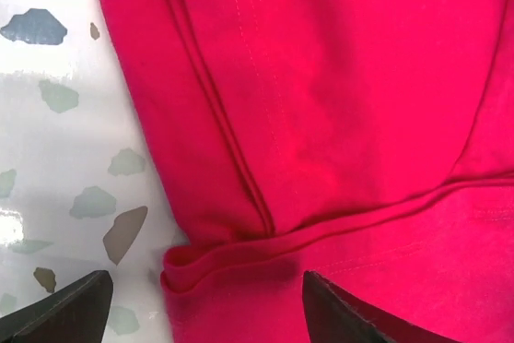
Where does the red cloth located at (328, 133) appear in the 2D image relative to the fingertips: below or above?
In the 2D image, the red cloth located at (328, 133) is above the fingertips.
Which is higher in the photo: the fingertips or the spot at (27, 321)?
In the photo, the fingertips appear higher than the spot at (27, 321).
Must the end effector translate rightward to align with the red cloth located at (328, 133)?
Yes
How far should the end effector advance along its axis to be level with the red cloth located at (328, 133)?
About 46 mm, forward only.
